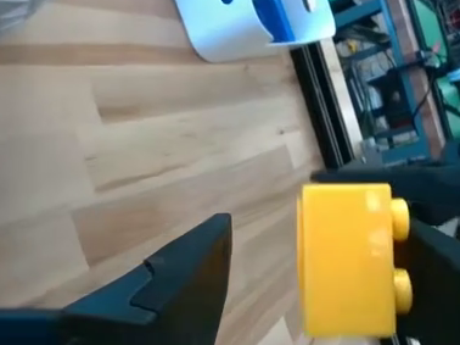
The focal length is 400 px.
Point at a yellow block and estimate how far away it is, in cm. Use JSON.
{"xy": [357, 290], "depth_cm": 8.1}
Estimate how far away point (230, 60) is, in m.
0.419
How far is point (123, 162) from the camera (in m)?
0.288
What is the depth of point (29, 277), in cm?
21.8
